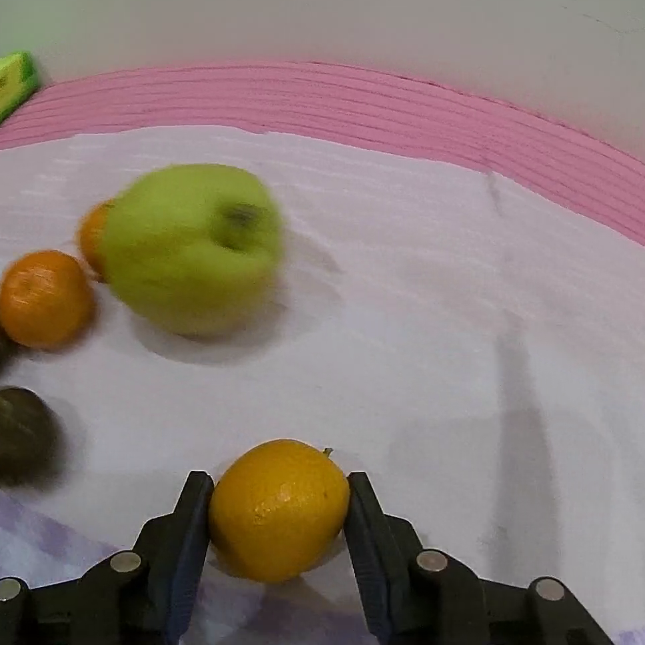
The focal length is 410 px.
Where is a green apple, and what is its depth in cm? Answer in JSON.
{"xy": [193, 247], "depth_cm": 10.7}
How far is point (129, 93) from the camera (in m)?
0.281
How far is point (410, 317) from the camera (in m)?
0.156
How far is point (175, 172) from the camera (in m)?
0.113
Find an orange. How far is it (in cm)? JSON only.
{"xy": [278, 510], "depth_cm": 9.4}
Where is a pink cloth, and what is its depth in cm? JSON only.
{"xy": [480, 120], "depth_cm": 24.4}
